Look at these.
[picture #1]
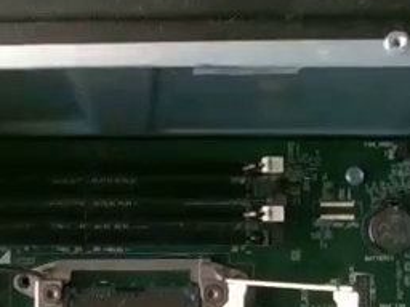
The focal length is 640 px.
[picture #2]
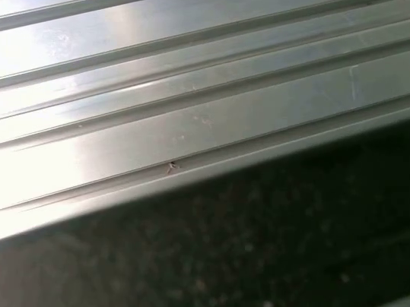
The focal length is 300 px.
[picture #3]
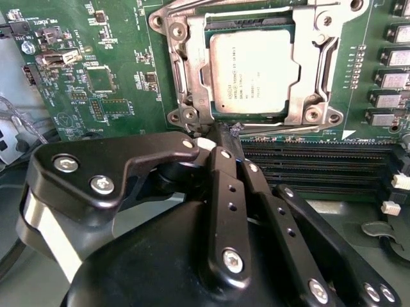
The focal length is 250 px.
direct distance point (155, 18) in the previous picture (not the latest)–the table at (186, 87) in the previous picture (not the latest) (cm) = 5
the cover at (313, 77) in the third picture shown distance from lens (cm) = 13
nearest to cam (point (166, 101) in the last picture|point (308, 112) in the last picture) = point (308, 112) in the last picture
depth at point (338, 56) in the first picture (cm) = 14
